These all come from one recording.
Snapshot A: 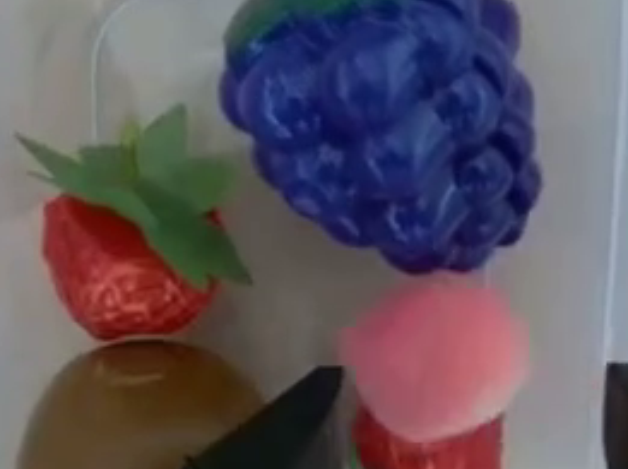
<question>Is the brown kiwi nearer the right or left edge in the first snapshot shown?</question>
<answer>Left.</answer>
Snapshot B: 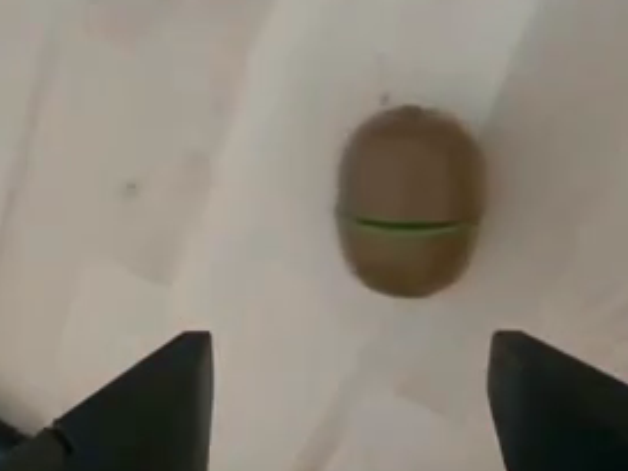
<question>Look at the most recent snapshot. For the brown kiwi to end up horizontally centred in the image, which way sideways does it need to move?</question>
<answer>Left.</answer>
